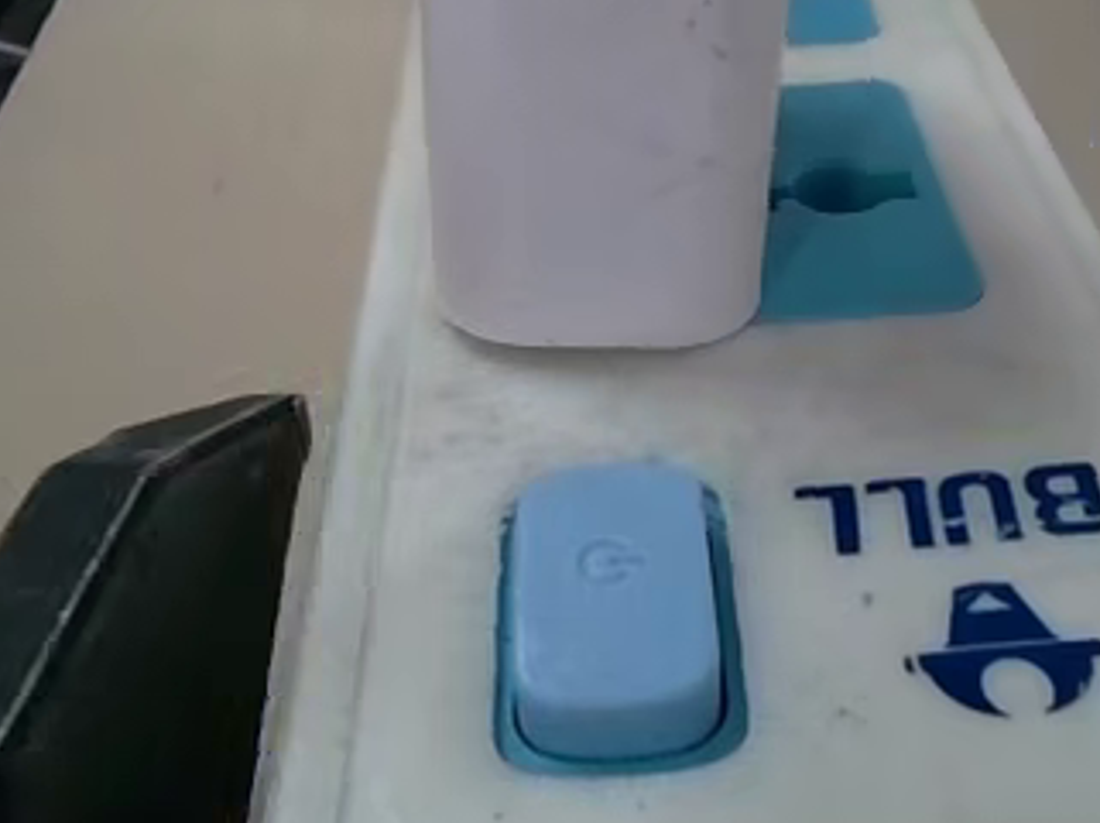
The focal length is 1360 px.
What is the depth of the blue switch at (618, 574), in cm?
7.5
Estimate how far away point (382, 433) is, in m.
0.09
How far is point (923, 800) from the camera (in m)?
0.07
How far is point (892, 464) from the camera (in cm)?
8.1
